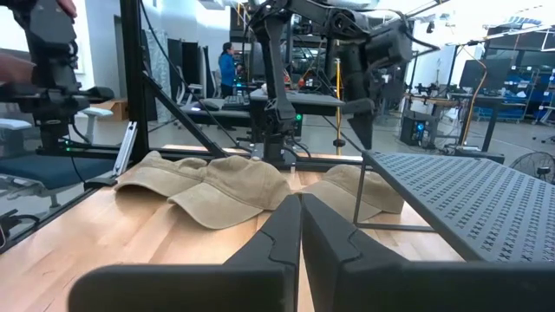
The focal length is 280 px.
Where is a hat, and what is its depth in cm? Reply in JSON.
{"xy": [244, 189], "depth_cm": 53.7}
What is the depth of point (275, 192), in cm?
53.0
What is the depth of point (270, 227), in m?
0.074
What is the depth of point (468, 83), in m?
4.047
